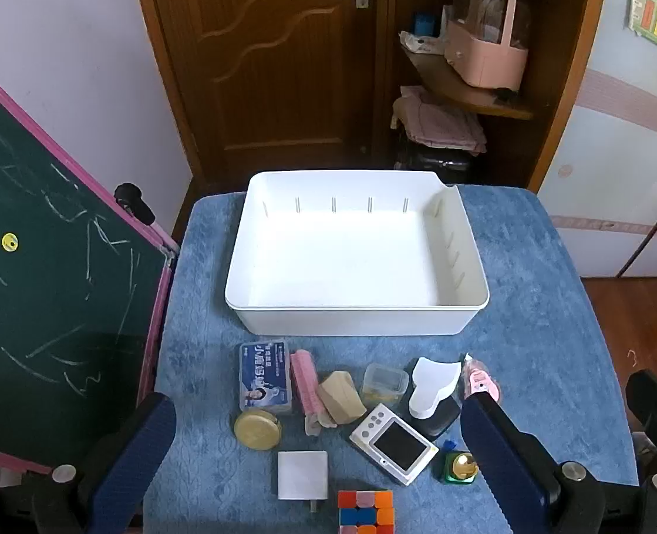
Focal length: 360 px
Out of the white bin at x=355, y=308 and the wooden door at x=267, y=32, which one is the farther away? The wooden door.
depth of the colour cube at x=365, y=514 27.5 cm.
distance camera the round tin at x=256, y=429 34.8 cm.
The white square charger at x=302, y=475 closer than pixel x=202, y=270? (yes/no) Yes.
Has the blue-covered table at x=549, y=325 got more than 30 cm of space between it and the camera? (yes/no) Yes.
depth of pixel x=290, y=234 55.0 cm.
